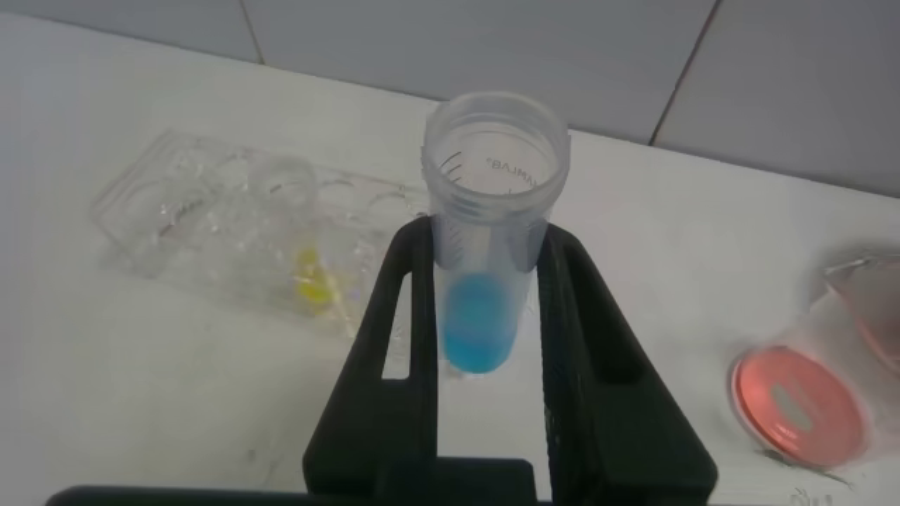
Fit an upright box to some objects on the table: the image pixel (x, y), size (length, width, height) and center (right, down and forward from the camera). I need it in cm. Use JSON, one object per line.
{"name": "clear plastic tray", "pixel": [263, 229], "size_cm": [26.1, 13.8, 5.3], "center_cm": [-15.7, -4.2, 34.0]}

